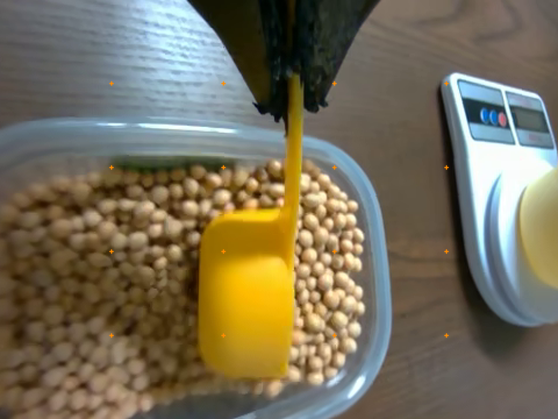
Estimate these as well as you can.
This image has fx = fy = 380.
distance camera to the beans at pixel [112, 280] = 14.2 cm.
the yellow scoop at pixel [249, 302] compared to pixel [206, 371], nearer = The yellow scoop at pixel [249, 302].
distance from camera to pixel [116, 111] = 19.3 cm.
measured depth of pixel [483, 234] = 28.7 cm.
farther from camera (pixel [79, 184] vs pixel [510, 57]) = Pixel [510, 57].
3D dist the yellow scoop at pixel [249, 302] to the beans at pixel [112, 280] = 5.6 cm.
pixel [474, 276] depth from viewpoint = 29.5 cm.
